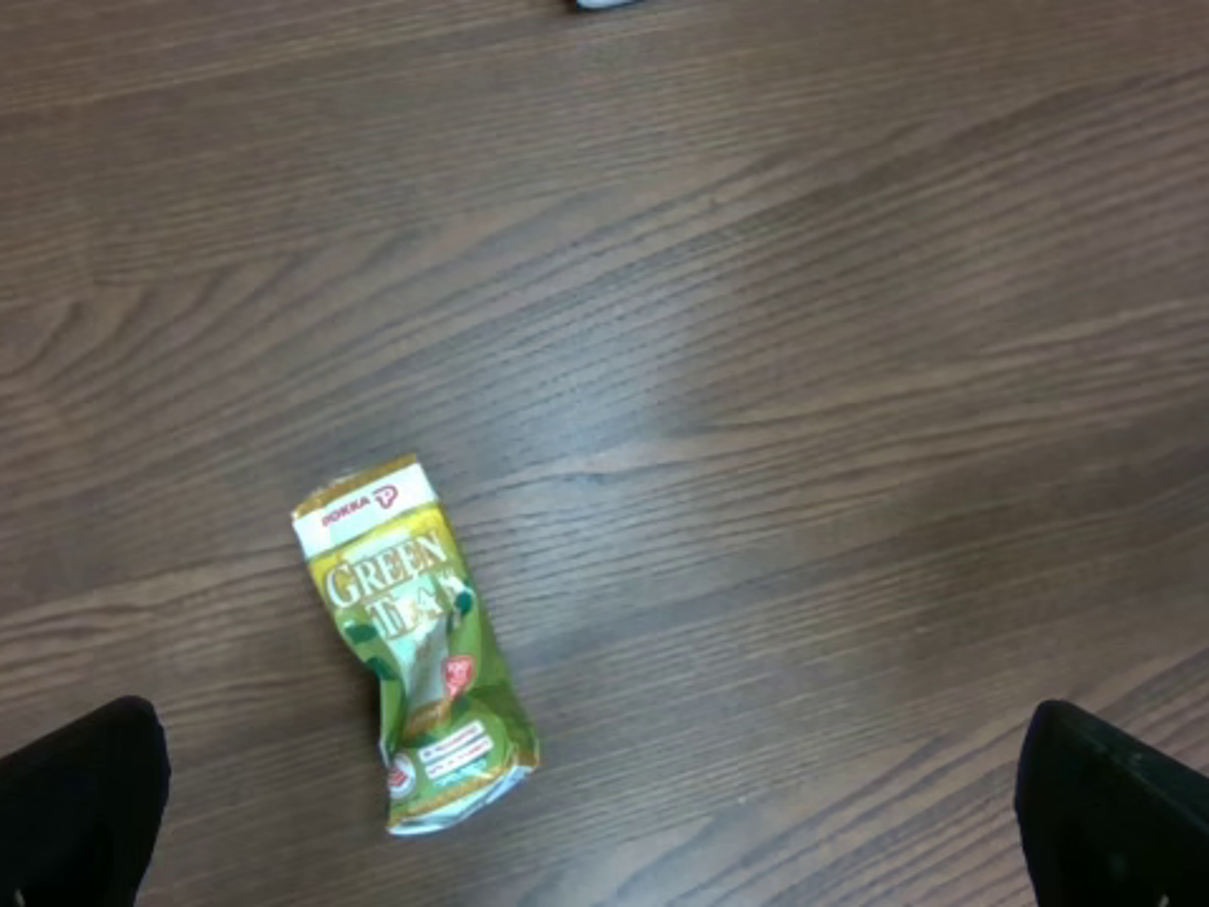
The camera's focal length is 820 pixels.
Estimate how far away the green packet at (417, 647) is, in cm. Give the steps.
Physical size ≈ 12.7 cm
Endpoints: (360, 475), (472, 812)
Size in the image = √((472 − 360)² + (812 − 475)²) = 355 px
Depth = focal length × physical size / size in the image = 820 × 12.7 / 355 = 29.3 cm
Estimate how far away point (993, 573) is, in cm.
37.9
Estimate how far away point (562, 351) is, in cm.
36.8
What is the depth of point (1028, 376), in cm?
39.6
